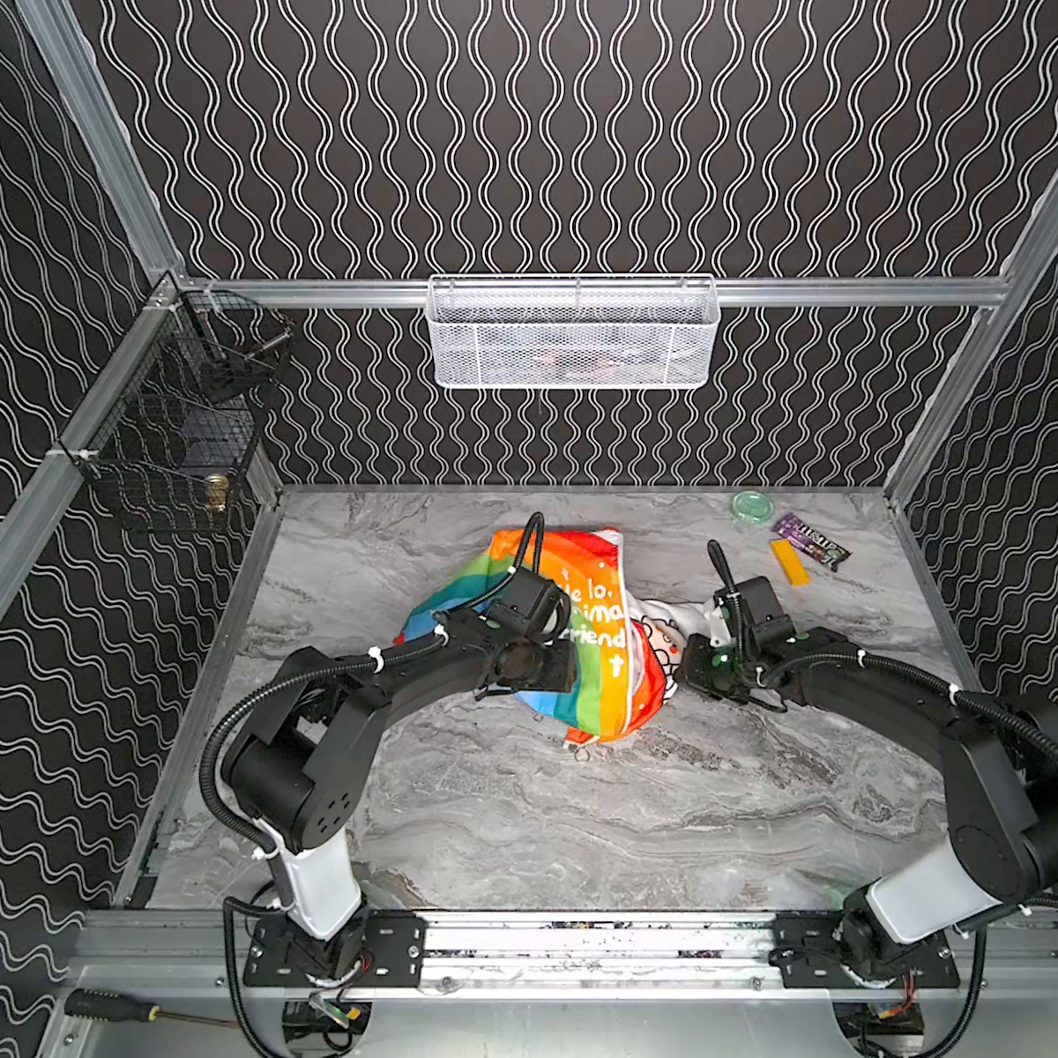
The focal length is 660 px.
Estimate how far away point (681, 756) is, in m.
0.908
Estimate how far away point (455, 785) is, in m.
0.881
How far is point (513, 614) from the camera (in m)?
0.745
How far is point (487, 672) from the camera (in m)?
0.662
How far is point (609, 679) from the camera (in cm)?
90.1
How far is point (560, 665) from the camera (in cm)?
83.4
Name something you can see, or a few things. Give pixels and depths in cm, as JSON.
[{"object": "purple M&M's candy packet", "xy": [806, 537], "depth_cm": 113.4}, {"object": "green round plastic lid", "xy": [750, 504], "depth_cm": 118.2}]
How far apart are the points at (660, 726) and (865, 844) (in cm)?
29.1
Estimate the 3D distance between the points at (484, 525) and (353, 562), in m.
0.234
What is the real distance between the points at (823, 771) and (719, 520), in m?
0.467
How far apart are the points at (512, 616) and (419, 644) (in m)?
0.158
